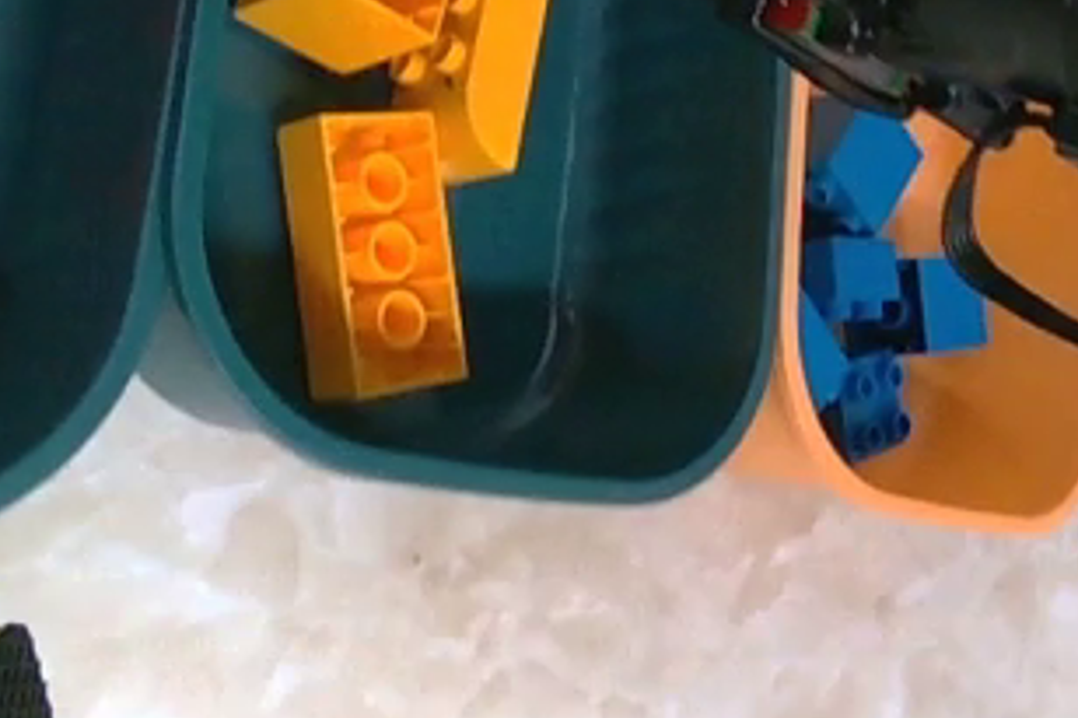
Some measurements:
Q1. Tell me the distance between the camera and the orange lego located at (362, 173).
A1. 31.3 centimeters

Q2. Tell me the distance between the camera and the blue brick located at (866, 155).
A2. 42.9 centimeters

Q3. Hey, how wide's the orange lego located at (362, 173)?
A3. 3.6 centimeters

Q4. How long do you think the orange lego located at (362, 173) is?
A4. 6.5 centimeters

